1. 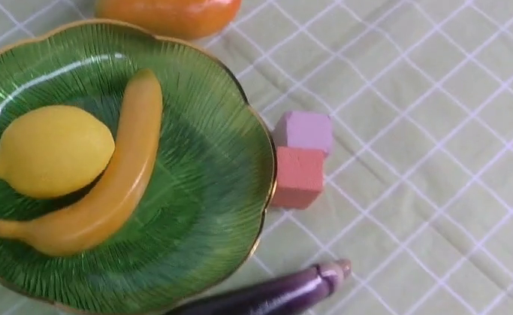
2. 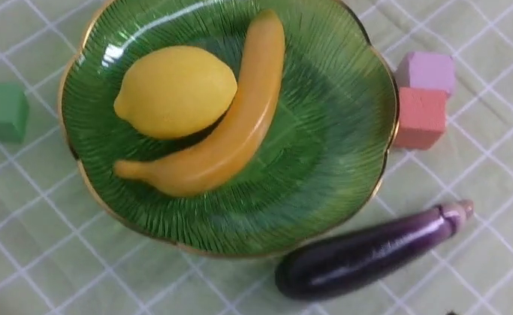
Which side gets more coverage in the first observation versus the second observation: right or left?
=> Right.
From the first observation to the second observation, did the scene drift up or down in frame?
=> Up.
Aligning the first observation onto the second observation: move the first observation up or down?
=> Up.
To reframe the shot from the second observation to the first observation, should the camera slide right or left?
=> Right.
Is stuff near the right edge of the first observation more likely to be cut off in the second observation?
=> Yes.
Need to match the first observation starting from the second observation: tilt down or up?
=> Up.
